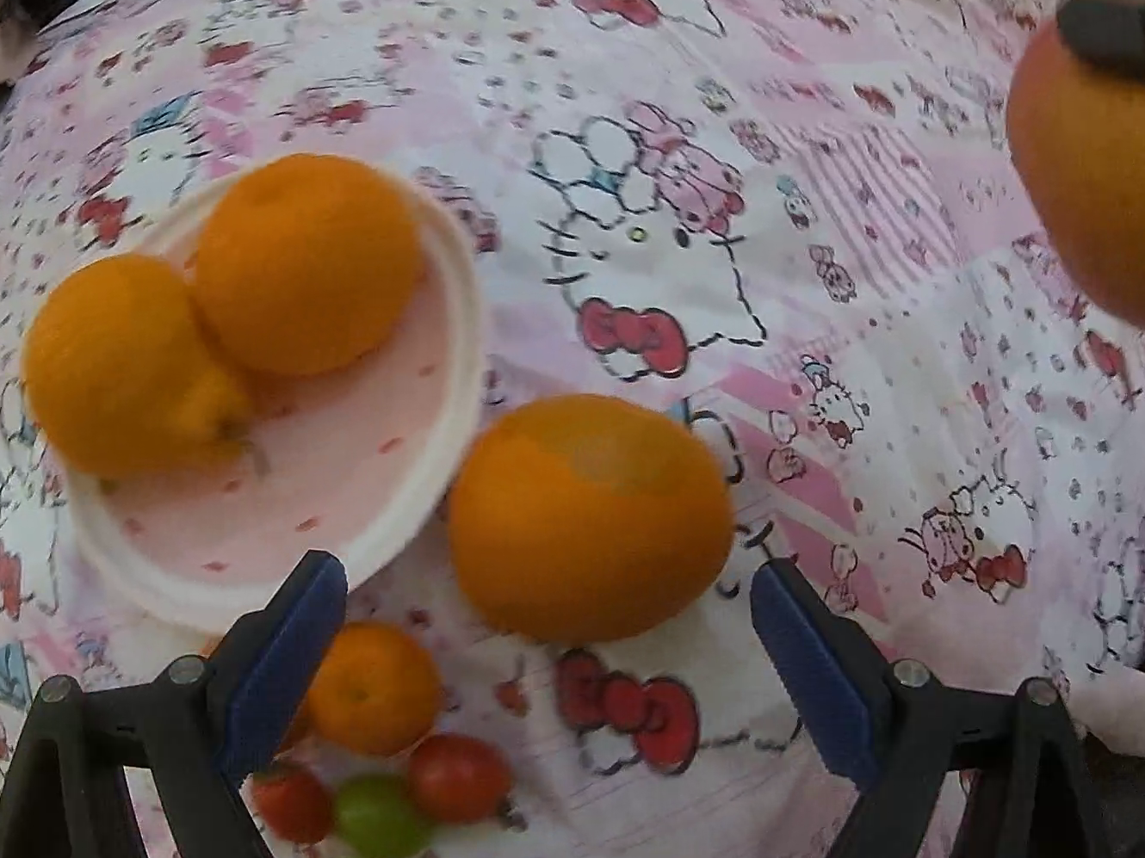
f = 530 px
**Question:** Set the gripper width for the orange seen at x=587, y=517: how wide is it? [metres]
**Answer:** ~0.076 m.

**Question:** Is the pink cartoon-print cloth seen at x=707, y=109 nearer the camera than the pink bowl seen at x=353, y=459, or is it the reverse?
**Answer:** The pink bowl.

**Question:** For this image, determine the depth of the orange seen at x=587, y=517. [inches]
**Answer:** ~4.9 in.

